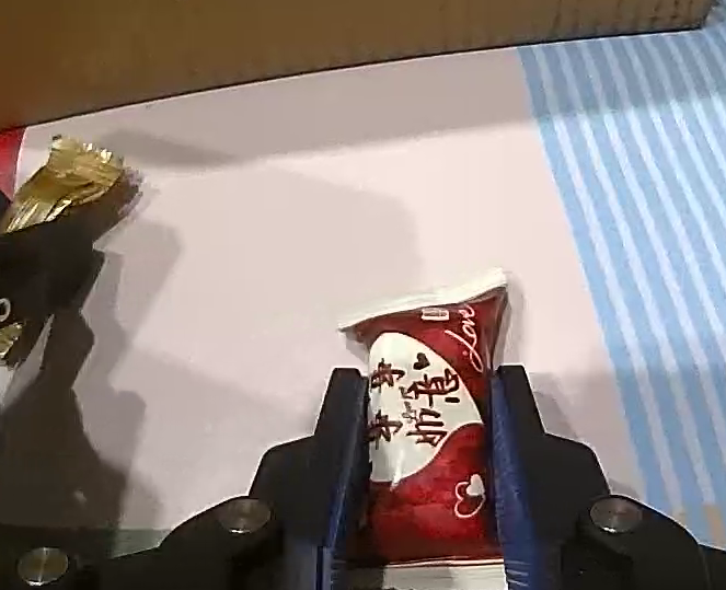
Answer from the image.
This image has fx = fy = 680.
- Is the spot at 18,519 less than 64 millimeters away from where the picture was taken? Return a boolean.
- False
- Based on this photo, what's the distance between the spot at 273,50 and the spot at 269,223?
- 4.8 centimeters
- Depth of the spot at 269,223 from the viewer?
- It's 15.7 centimeters away.
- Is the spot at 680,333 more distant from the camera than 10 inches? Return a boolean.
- False
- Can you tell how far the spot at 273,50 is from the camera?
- Close to 16.7 centimeters.
